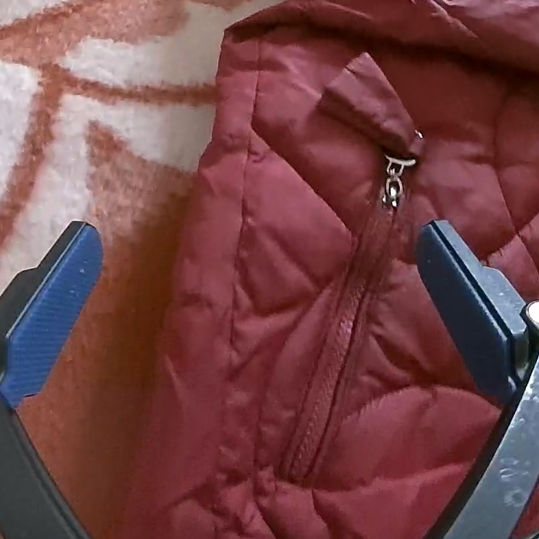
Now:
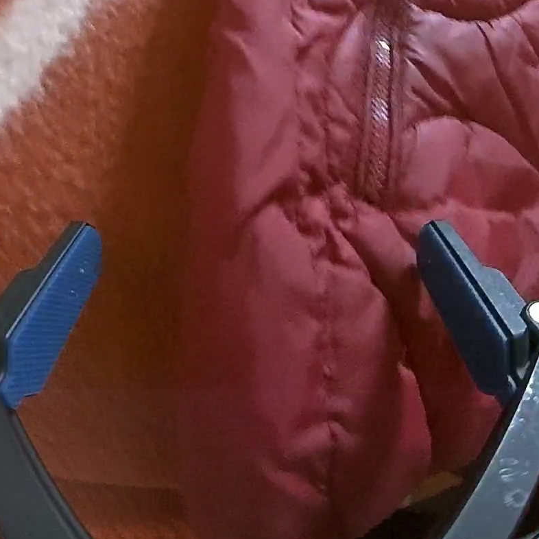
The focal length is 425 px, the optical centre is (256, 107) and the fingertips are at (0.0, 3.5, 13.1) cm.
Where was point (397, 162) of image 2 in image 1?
[329, 448]
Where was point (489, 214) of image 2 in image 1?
[429, 474]
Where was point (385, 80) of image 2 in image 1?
[336, 366]
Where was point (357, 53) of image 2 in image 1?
[309, 343]
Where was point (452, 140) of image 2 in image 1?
[403, 413]
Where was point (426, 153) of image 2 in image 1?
[365, 434]
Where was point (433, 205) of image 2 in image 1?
[354, 487]
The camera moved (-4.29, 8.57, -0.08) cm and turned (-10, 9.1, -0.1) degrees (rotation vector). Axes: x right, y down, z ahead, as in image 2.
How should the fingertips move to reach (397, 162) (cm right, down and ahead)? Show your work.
In image 1: (329, 448)
Lens distortion: too large to triangulate
Depth ≈ 14.2 cm
Right of the camera ≈ 4.9 cm
Down from the camera ≈ 1.9 cm
Offset = (right, down, depth) - fingertips = (4.9, 1.9, 14.2) - (0.0, 3.5, 13.1) = (4.9, -1.6, 1.1) cm
If I closed now, would that point be between the fingertips? maybe
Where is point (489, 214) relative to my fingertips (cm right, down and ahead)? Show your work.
In image 1: (429, 474)
Lens distortion: too large to triangulate
Depth ≈ 14.8 cm
Right of the camera ≈ 9.3 cm
Down from the camera ≈ 4.3 cm
Offset = (right, down, depth) - fingertips = (9.3, 4.3, 14.8) - (0.0, 3.5, 13.1) = (9.3, 0.8, 1.7) cm
If I closed now, would that point be between the fingertips? no
